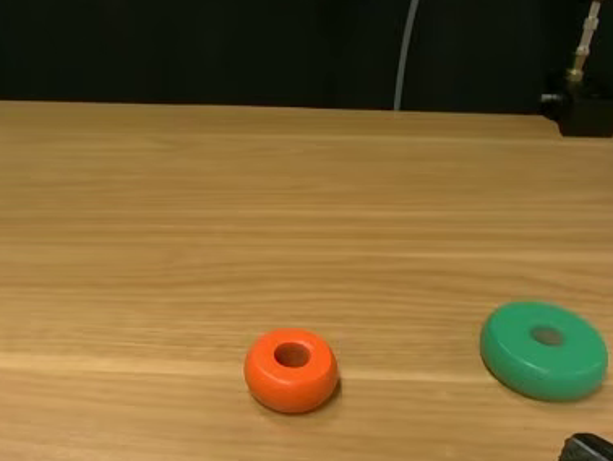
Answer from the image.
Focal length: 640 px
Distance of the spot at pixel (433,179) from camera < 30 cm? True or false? False.
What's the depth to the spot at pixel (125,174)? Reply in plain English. Maybe 47.9 cm.
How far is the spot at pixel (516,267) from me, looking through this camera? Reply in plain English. Close to 40.5 cm.
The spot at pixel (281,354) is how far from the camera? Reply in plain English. It's roughly 29.9 cm from the lens.
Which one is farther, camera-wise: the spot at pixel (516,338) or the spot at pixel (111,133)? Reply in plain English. It would be the spot at pixel (111,133).
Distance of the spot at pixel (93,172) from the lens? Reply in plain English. Around 47.9 cm.
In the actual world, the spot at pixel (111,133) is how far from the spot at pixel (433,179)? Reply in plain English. roughly 27.3 cm
